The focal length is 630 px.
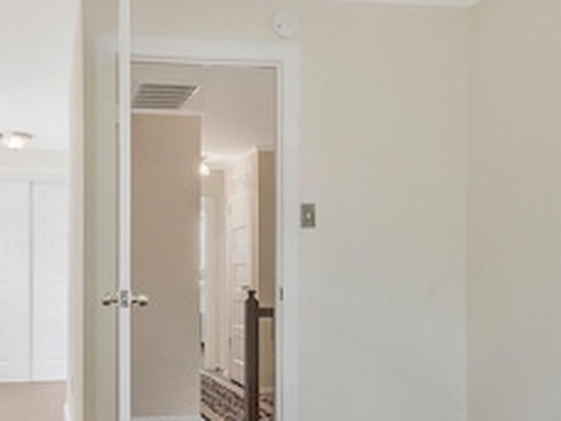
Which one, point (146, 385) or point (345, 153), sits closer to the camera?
point (345, 153)

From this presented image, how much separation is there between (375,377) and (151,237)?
84.5 inches

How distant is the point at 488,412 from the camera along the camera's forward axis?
3.16 m

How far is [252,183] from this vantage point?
6.51m

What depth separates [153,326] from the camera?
4.62 m

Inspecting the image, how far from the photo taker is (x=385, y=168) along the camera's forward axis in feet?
10.9

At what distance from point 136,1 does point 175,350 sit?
8.56 feet

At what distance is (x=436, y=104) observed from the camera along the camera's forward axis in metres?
3.44

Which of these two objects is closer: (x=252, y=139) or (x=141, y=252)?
(x=141, y=252)

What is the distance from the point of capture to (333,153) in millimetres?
3238

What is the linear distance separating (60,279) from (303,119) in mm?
4224

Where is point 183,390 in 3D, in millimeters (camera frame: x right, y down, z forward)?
(-760, 1381, 4649)

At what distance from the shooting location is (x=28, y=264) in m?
6.28

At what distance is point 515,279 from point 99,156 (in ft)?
6.42

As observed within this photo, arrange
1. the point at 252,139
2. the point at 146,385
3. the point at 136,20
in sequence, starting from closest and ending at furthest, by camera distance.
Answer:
1. the point at 136,20
2. the point at 146,385
3. the point at 252,139

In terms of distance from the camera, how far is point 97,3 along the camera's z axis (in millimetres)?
2977

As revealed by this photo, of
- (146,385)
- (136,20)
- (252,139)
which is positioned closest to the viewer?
(136,20)

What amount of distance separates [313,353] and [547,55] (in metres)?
1.62

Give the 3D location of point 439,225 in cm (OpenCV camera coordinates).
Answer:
(75, 10, 337)

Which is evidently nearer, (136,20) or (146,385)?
(136,20)

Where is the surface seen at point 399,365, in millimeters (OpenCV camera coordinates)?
(558, 783, 3215)

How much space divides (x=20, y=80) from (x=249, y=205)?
2830 mm

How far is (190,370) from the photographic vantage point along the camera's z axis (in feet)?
15.4
